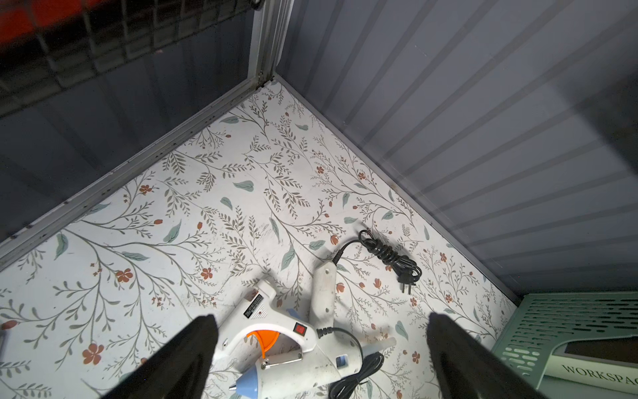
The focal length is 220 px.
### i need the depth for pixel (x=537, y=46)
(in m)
I'd estimate 0.272 metres.

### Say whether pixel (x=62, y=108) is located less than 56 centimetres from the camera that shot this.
Yes

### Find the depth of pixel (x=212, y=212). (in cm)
Its depth is about 33.5 centimetres.

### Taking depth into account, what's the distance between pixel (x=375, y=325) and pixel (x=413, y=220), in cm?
roughly 21.9 centimetres

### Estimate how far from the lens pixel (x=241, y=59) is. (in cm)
Looks like 43.7 centimetres.

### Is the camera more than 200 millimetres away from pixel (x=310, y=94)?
Yes

